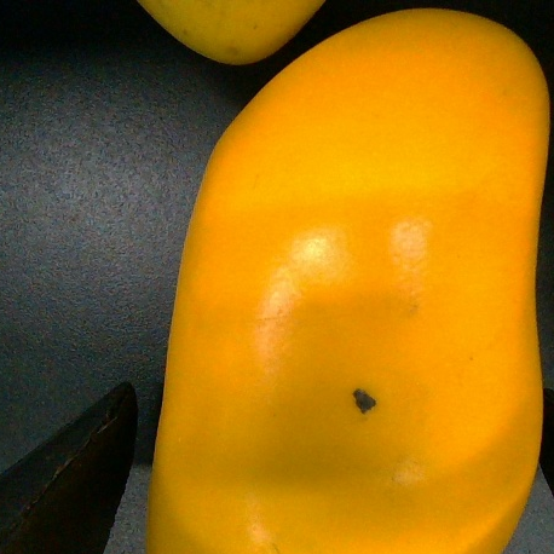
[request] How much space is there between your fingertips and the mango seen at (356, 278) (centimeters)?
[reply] 4.4 cm
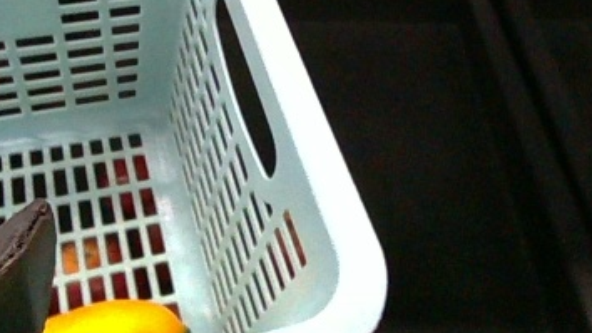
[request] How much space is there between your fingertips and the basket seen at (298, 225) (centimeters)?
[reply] 16.7 cm
